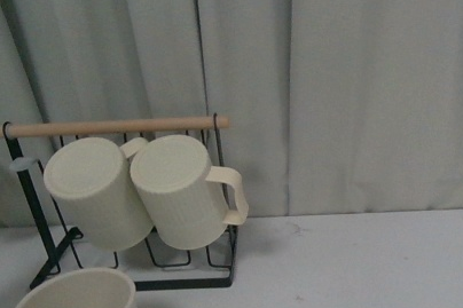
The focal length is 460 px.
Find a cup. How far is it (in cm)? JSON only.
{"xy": [85, 175], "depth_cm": 41.4}
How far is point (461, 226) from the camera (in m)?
0.618
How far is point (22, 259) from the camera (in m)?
0.574
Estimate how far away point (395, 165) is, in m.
0.600
